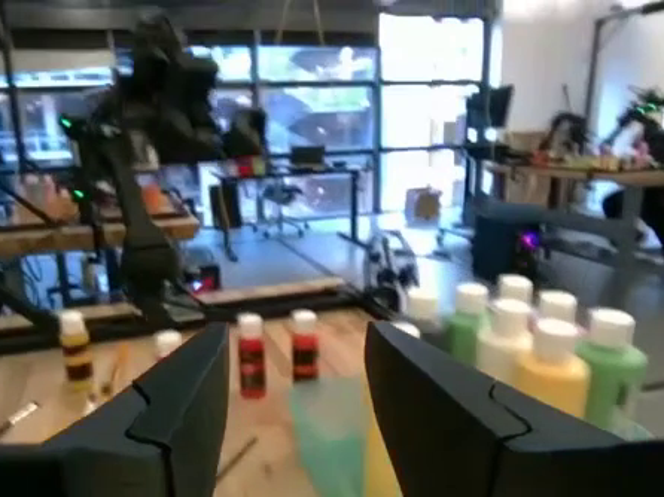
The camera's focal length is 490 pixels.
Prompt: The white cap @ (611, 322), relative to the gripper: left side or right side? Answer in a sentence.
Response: I'd say right.

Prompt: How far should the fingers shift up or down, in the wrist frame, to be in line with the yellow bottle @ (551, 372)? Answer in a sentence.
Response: That's 13.9cm down, gripper frame.

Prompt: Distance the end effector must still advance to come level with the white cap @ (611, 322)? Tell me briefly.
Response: About 22.5cm along the axis.

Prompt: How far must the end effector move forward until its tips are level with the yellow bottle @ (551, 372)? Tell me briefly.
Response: 20.0cm from the fingertips.

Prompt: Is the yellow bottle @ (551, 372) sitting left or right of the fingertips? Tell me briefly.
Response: Should be right.

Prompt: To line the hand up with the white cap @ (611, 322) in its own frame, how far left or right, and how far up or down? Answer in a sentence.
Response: It's 25.0cm right and 11.2cm down.

